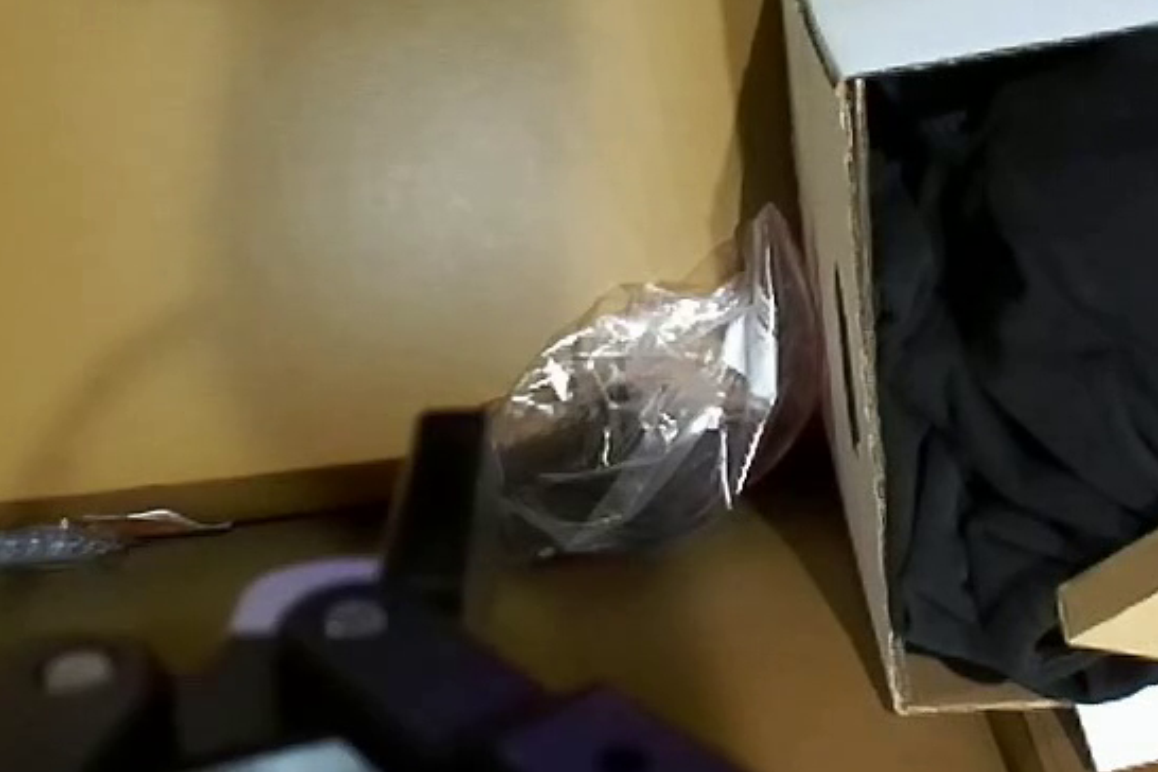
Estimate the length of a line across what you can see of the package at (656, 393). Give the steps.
Physical size ≈ 13.8 cm
Opposite edges: (604, 298), (722, 512)
Apparent size = sqrt((722 - 604)^2 + (512 - 298)^2) = 244 px
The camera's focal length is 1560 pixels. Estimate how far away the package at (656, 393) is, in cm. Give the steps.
Depth = focal length * physical size / apparent size = 1560 * 13.8 / 244 = 88.2 cm
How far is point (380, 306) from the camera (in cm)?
86.6
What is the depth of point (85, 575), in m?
0.91
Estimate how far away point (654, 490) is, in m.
0.86
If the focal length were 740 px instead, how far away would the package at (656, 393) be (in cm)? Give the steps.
Depth = focal length * physical size / apparent size = 740 * 13.8 / 244 = 41.9 cm
